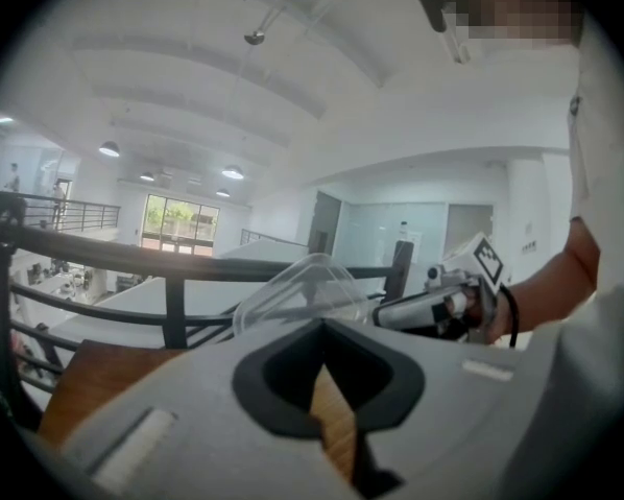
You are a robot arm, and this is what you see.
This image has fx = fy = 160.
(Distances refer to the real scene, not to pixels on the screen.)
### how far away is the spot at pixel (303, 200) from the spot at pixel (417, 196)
Close to 294.0cm.

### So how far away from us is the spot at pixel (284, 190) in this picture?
Roughly 416.3cm from the viewpoint.

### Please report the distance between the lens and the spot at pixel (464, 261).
16.4cm from the camera.

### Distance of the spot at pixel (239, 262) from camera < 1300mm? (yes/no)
Yes

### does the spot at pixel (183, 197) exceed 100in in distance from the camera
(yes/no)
Yes

